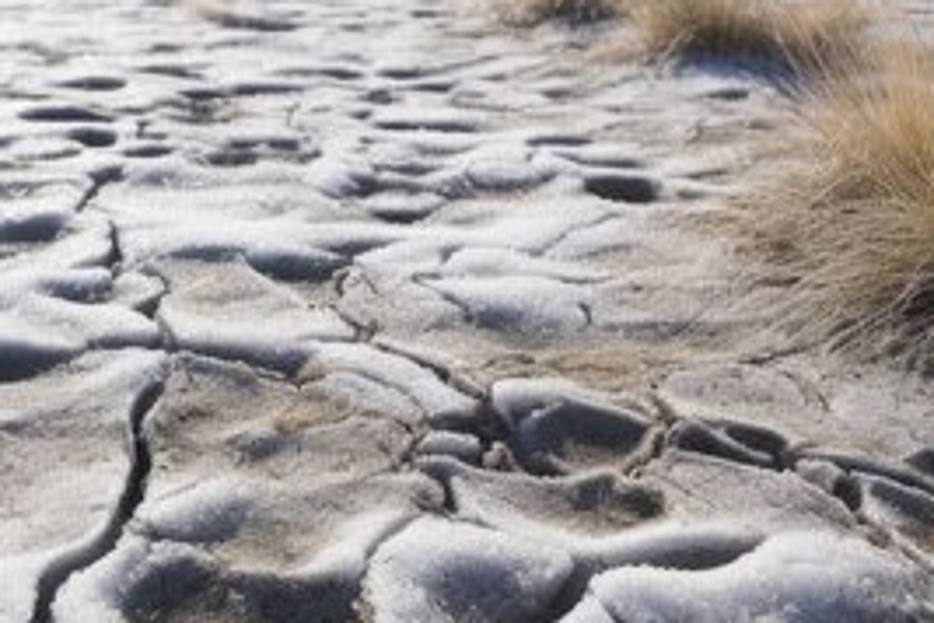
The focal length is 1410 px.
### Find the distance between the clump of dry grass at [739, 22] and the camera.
8.6 feet

